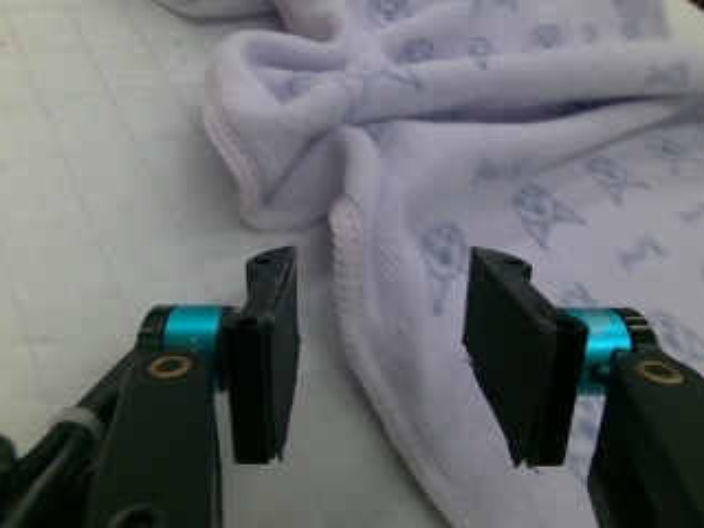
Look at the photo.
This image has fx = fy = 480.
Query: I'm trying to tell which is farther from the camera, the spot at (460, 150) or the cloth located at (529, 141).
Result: the cloth located at (529, 141)
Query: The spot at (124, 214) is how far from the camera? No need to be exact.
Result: 0.12 meters
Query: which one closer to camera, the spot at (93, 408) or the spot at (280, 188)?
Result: the spot at (93, 408)
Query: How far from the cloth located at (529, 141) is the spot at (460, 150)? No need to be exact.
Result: 0.04 meters
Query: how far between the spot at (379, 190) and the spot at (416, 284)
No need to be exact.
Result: 0.03 meters
